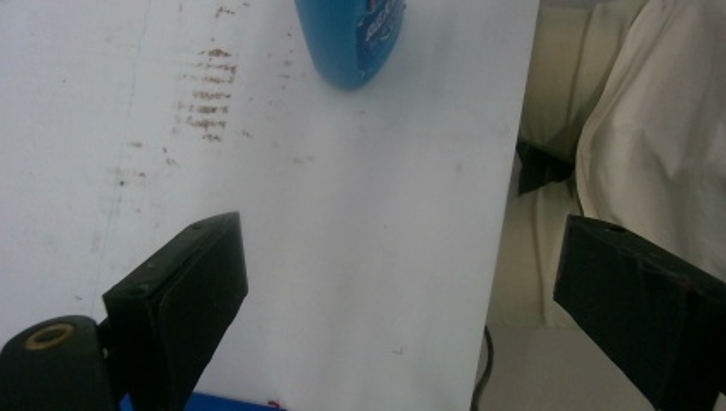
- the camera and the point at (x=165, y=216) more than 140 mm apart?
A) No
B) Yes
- B
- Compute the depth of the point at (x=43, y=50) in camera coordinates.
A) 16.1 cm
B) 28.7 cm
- B
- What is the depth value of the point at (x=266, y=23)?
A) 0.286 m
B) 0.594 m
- A
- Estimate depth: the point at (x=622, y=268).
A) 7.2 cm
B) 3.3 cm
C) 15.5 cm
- A
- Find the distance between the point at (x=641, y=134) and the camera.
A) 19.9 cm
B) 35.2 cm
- B
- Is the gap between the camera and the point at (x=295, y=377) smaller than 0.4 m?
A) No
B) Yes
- B
